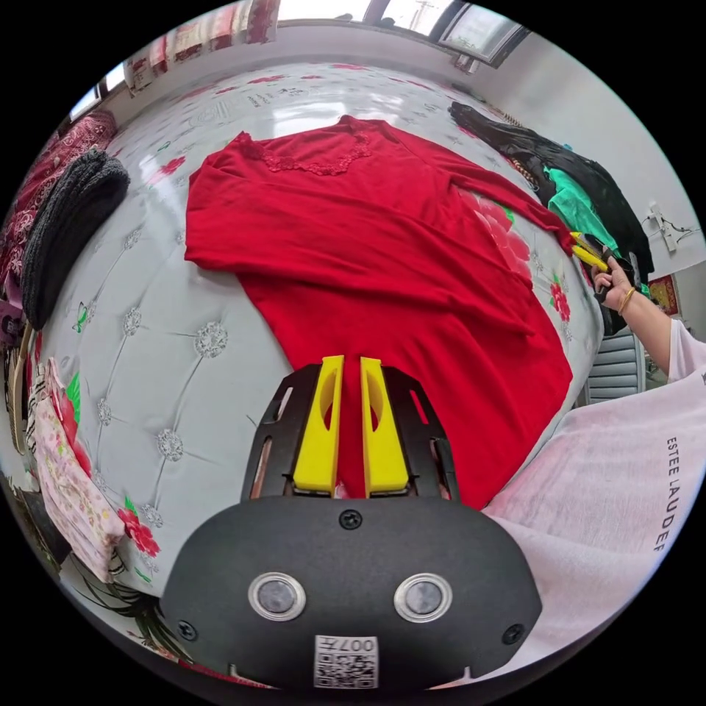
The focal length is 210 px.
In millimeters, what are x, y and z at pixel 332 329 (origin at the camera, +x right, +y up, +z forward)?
(-19, 22, 160)

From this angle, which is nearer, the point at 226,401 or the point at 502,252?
the point at 226,401

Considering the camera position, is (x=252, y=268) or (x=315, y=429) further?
(x=252, y=268)

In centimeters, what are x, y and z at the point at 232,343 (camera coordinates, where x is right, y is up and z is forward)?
(-10.2, 1.2, 15.1)

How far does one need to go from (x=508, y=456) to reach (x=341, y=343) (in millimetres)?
214

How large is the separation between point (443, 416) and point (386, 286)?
0.12 m

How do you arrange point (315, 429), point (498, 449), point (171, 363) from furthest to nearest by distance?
point (498, 449)
point (171, 363)
point (315, 429)

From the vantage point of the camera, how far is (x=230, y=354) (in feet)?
0.49

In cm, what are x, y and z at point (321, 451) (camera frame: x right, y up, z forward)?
(-1.3, -3.4, 6.9)

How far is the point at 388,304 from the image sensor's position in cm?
17.0

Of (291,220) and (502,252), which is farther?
(502,252)

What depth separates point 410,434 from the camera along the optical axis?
0.08m

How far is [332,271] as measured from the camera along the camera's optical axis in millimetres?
161

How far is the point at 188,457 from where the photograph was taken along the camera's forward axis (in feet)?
0.43

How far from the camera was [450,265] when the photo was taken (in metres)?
0.18

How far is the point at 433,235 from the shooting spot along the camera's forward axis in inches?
7.20

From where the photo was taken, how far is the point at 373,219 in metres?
0.18

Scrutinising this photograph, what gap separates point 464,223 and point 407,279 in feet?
0.43

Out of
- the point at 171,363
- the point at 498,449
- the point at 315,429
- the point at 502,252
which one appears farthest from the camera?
the point at 502,252

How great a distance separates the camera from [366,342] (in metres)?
0.16

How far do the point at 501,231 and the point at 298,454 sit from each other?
356mm

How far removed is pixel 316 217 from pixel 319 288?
77mm

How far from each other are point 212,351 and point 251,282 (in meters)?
0.07
